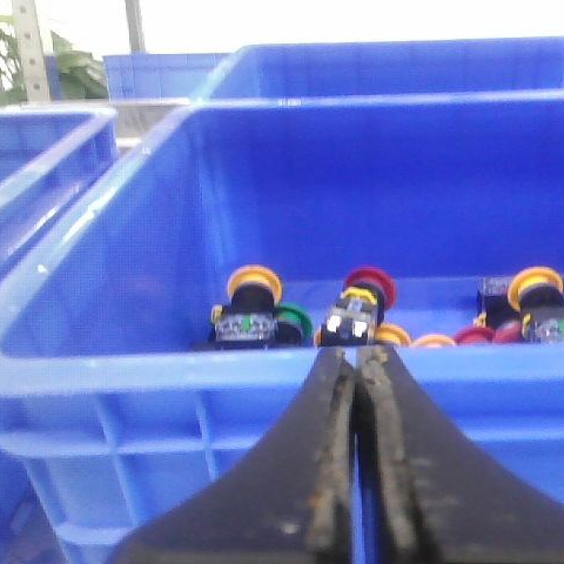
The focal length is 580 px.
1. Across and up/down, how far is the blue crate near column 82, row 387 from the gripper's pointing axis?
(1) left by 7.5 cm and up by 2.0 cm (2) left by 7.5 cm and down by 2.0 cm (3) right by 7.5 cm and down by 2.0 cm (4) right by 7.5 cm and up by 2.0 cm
2
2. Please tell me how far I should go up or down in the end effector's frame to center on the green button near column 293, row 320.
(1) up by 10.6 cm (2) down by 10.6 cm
2
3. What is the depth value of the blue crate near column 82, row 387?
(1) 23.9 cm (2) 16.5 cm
2
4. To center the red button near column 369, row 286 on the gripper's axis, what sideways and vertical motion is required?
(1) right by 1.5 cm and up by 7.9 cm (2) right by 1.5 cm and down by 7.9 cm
2
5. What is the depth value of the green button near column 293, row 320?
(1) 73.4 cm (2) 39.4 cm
2
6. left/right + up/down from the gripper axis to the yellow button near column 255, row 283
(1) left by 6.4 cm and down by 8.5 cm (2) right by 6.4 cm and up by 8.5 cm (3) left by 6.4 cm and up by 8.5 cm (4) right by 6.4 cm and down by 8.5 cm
1
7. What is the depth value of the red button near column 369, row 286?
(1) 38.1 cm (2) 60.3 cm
1
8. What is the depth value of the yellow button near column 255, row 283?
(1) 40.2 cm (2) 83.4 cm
1
